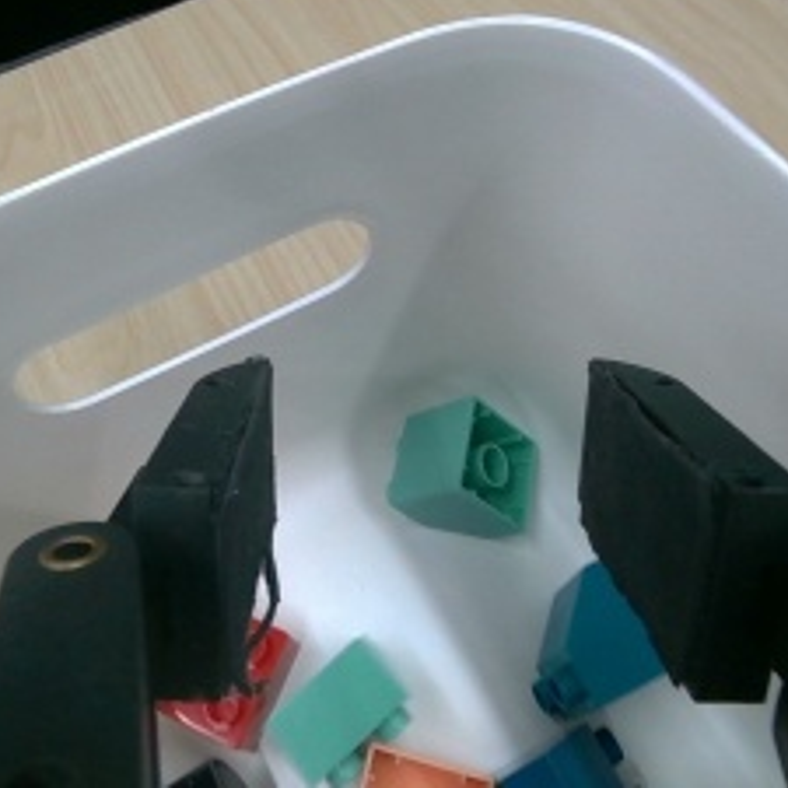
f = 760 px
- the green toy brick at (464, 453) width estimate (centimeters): 4.3
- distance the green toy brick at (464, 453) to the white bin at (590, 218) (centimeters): 8.1
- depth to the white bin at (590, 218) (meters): 0.165
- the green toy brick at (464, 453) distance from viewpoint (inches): 8.6
